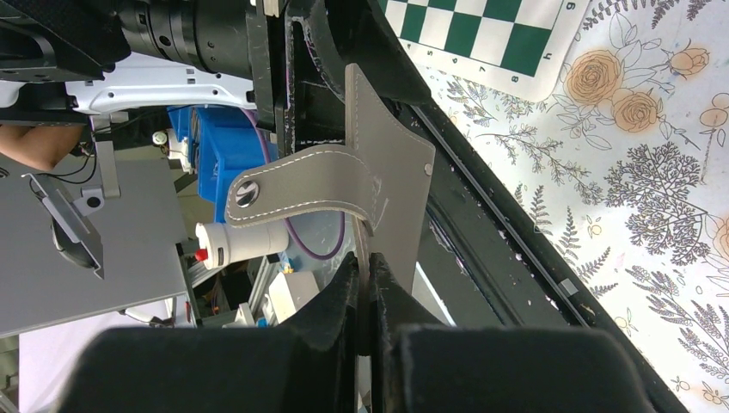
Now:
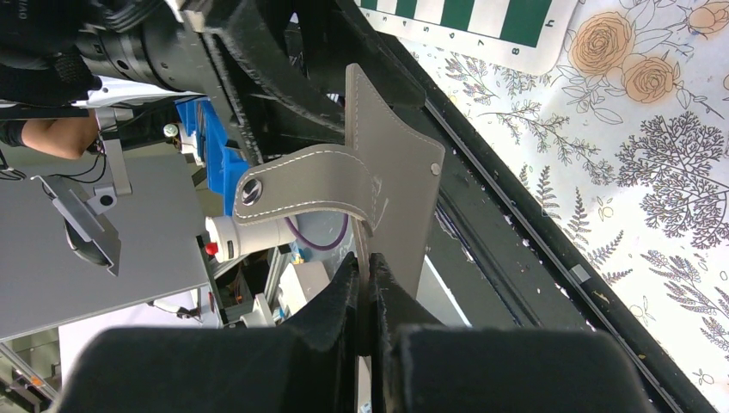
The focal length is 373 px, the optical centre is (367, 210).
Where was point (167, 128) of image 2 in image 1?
[156, 136]
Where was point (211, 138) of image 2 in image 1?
[206, 145]
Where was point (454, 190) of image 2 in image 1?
[451, 205]
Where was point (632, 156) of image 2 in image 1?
[619, 179]
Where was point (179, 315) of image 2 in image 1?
[151, 324]
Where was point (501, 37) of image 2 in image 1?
[502, 65]
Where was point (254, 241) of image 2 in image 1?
[244, 249]
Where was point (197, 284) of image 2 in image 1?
[174, 292]
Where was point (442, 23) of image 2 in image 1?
[445, 49]
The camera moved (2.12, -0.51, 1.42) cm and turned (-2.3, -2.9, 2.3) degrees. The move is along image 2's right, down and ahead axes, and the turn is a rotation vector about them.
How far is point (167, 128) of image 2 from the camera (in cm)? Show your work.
Same point in image 1: (156, 136)
Lens distortion: small
With the camera's turn undone = (156, 136) rotated by (2.3, 2.9, -2.3) degrees = (176, 131)
Parallax in x = 176 − 167 = 9 px, too small to triangulate
Depth by eye ≈ 132.1 cm
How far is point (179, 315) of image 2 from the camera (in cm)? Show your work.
Same point in image 1: (151, 324)
Lens distortion: small
With the camera's turn undone = (151, 324) rotated by (2.3, 2.9, -2.3) degrees = (182, 313)
Parallax in x = 182 − 179 = 3 px, too small to triangulate
Depth by eye ≈ 289.0 cm
